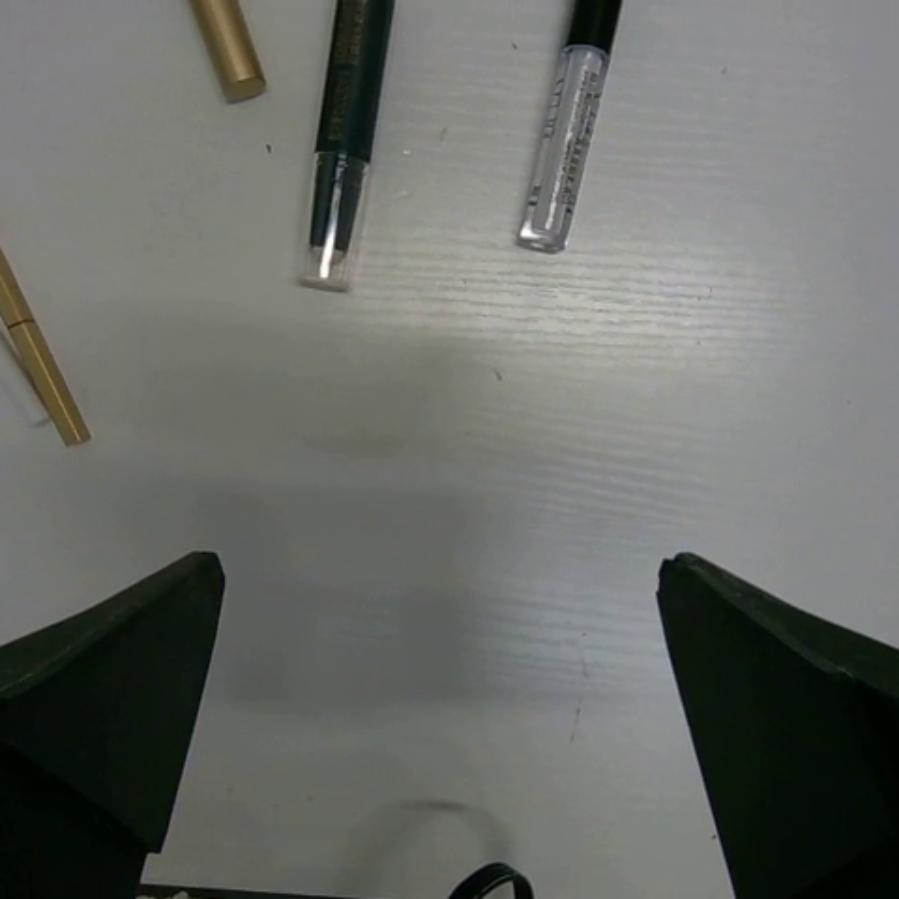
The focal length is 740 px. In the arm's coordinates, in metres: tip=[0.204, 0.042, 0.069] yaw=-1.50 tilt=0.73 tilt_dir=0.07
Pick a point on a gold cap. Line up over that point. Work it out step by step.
Gold cap: pixel (233, 38)
Where the gripper would land: (441, 490)
Gap right in the image ≈ -0.057 m
Gap up in the image ≈ 0.131 m
Image right, in the arm's axes = (cos(yaw), sin(yaw)) = (cos(-1.50), sin(-1.50)) = (0.071, -0.997)
Image up, in the arm's axes = (-sin(yaw), cos(yaw)) = (0.997, 0.071)
Move = gap right × image right + gap up × image up = -0.057 × (0.071, -0.997) + 0.131 × (0.997, 0.071) = (0.127, 0.066) m
New position = tip + move = (0.204, 0.042) + (0.127, 0.066) = (0.331, 0.108) m
Distance to move = √(0.127² + 0.066²) = 0.143 m
Lined up already (within 0.02 m)? 0.143 ≥ 0.02, so no
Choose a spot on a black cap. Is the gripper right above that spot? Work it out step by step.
Black cap: pixel (594, 29)
Where the gripper would land: (441, 490)
Gap right in the image ≈ 0.045 m
Gap up in the image ≈ 0.134 m
Image right, in the arm's axes = (cos(yaw), sin(yaw)) = (cos(-1.50), sin(-1.50)) = (0.071, -0.997)
Image up, in the arm's axes = (-sin(yaw), cos(yaw)) = (0.997, 0.071)
Move = gap right × image right + gap up × image up = 0.045 × (0.071, -0.997) + 0.134 × (0.997, 0.071) = (0.137, -0.035) m
New position = tip + move = (0.204, 0.042) + (0.137, -0.035) = (0.341, 0.007) m
Distance to move = √(0.137² + (-0.035)²) = 0.141 m
Lined up (within 0.02 m)? 0.141 ≥ 0.02, so no
